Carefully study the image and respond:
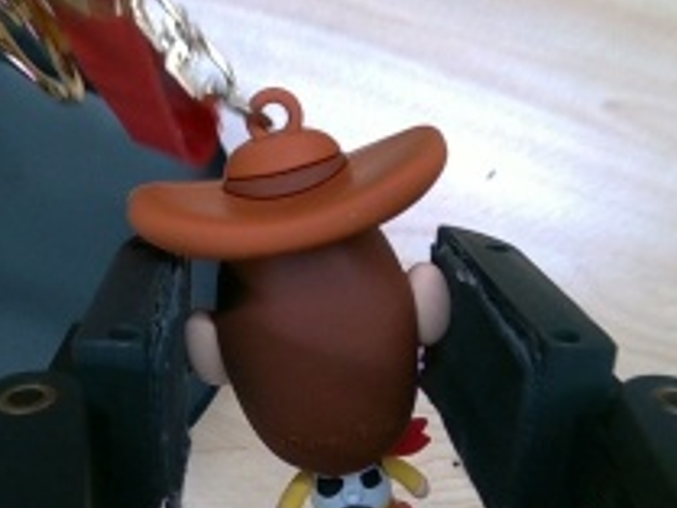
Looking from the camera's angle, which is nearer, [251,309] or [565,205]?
[251,309]

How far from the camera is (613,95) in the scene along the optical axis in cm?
27.3

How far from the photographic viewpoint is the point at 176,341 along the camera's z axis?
3.63 inches

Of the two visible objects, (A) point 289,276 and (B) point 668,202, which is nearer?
(A) point 289,276

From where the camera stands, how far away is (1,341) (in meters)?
0.225

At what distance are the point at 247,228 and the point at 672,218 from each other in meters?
0.229

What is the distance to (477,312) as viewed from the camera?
9.3 cm

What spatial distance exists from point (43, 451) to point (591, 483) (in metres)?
0.058

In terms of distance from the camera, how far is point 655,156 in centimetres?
27.4

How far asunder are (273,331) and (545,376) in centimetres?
3.4

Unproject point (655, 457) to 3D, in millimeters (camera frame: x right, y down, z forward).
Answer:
(28, 18, 67)

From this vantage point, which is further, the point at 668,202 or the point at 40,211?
the point at 668,202

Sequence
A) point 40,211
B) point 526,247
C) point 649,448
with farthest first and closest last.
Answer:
1. point 526,247
2. point 40,211
3. point 649,448

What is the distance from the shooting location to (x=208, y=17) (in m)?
0.251

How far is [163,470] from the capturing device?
0.079 meters

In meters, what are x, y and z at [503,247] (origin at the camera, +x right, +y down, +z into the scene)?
(0.023, -0.001, 0.104)

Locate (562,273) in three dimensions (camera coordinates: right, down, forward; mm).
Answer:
(79, 7, 263)

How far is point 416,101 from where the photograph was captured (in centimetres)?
26.0

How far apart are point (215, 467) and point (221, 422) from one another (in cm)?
1.5

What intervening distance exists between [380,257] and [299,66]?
0.569 feet

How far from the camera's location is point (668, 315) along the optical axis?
0.880 ft

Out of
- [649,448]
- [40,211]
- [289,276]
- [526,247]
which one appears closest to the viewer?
[649,448]

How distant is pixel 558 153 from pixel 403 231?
6.5 centimetres
